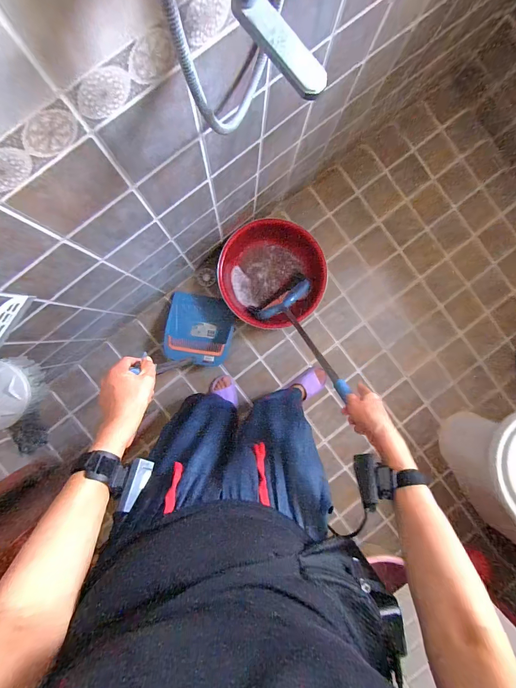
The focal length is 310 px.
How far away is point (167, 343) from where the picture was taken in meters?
1.148

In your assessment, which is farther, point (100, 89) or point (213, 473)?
point (213, 473)

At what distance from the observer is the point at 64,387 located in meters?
1.145

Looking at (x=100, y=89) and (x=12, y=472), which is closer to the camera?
(x=100, y=89)

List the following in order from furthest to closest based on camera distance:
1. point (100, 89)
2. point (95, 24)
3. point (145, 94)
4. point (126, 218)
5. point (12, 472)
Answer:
1. point (12, 472)
2. point (126, 218)
3. point (145, 94)
4. point (100, 89)
5. point (95, 24)

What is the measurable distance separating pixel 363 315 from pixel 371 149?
2.030 ft

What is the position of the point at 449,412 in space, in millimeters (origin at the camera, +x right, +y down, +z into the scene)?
(787, 282, 1262)

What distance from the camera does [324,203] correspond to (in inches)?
48.32

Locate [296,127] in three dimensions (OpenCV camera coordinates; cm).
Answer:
(9.1, -51.6, 73.1)

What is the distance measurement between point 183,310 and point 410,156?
1.093 m

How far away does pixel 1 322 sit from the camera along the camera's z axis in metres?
0.554

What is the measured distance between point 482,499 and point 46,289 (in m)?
1.588

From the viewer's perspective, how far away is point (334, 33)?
0.522 metres

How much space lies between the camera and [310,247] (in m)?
1.124

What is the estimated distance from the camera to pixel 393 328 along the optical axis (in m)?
1.247

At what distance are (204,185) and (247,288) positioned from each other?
537mm

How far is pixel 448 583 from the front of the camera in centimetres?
32.3

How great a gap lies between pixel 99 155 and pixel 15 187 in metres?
0.113

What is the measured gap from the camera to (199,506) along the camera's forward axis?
39.4 centimetres

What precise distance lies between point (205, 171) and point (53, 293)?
1.314 ft

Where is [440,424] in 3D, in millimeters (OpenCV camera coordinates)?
(759, 334, 1279)

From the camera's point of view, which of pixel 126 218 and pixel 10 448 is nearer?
pixel 126 218

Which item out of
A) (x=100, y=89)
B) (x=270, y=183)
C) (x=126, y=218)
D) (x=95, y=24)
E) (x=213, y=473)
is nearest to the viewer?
(x=95, y=24)
